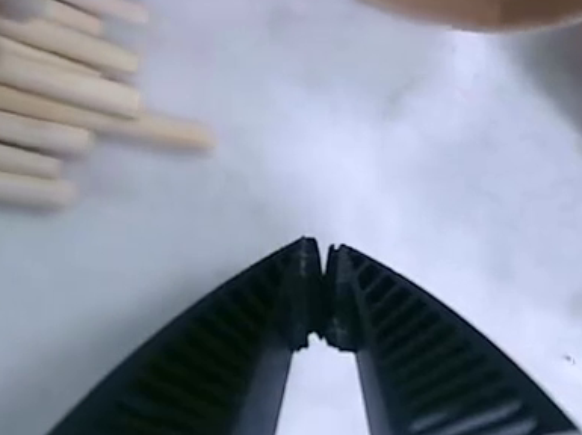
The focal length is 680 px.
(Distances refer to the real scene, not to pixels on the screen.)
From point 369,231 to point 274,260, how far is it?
26 mm

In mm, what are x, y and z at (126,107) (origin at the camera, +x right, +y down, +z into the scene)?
(-32, -21, 135)

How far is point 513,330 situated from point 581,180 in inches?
1.42

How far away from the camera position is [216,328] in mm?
109

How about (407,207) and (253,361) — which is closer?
(253,361)

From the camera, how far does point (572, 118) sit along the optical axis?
144mm

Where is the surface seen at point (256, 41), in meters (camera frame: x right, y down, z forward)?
(-0.007, -0.036, 0.138)

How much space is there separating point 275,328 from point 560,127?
0.078 metres

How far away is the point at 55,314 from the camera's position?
0.135 metres

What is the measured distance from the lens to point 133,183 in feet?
0.448

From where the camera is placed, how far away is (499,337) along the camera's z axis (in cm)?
14.3

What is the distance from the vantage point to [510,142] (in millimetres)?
143

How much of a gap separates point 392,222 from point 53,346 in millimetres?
69

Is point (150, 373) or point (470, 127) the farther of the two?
point (470, 127)

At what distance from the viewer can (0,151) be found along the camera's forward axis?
134 mm

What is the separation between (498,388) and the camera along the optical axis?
0.092 meters

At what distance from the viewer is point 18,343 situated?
0.135m

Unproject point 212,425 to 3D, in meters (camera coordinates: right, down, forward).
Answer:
(-0.010, 0.026, 0.091)

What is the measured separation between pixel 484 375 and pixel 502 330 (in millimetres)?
52

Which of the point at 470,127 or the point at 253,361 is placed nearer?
the point at 253,361

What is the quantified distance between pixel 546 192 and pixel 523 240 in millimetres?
12
